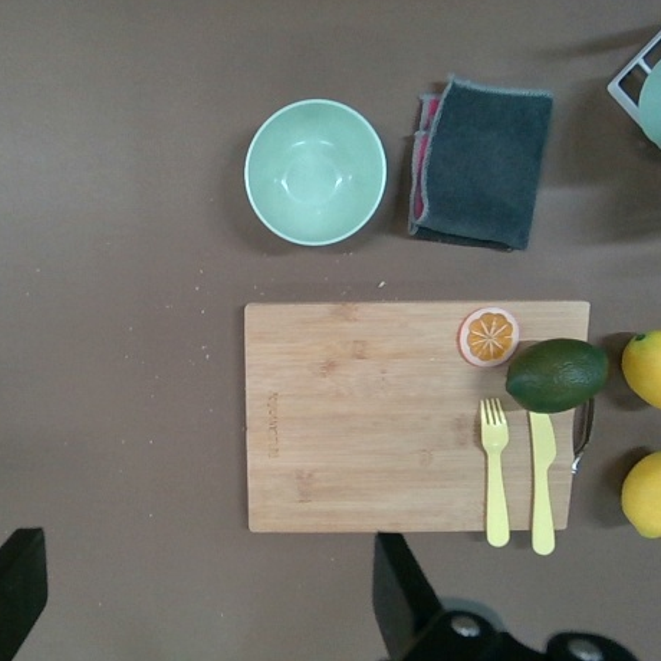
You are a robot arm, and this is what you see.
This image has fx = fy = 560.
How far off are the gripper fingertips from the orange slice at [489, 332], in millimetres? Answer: The gap between the jaw tips and the orange slice at [489, 332] is about 437 millimeters.
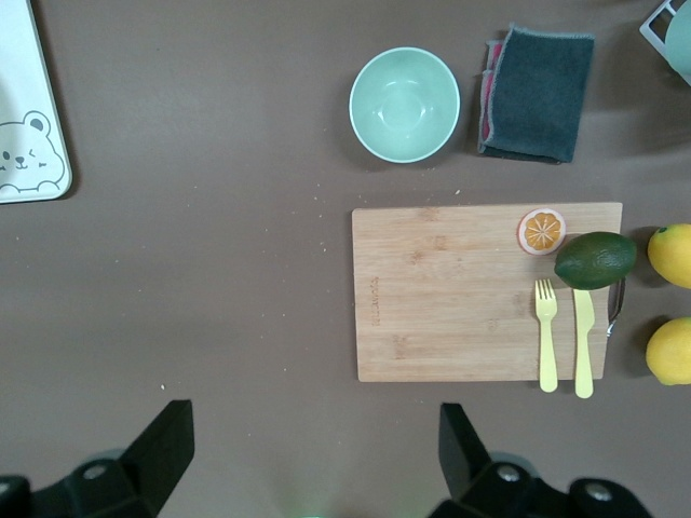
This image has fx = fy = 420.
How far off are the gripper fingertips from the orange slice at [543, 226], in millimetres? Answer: The gap between the jaw tips and the orange slice at [543, 226] is about 436 millimeters.
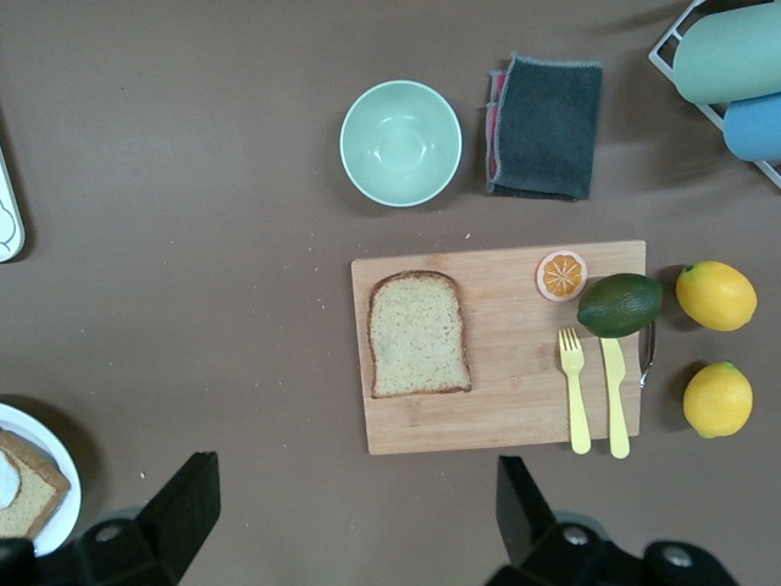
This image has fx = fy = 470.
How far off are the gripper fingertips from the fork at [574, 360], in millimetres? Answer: The gap between the jaw tips and the fork at [574, 360] is about 431 millimeters.
